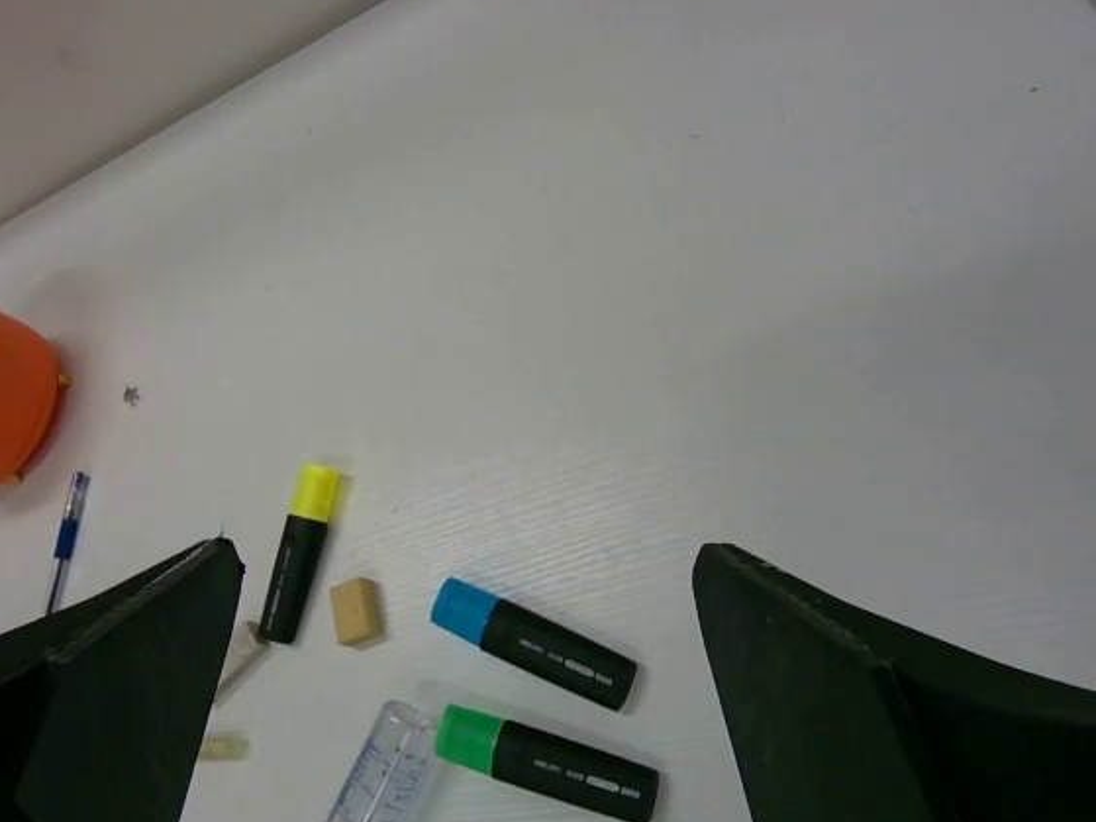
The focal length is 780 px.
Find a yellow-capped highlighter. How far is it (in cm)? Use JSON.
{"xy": [304, 532], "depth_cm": 44.7}
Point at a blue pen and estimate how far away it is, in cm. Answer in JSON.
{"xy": [73, 507], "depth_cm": 57.2}
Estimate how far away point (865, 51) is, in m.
0.390
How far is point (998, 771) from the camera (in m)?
0.062
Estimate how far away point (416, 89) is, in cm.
53.8
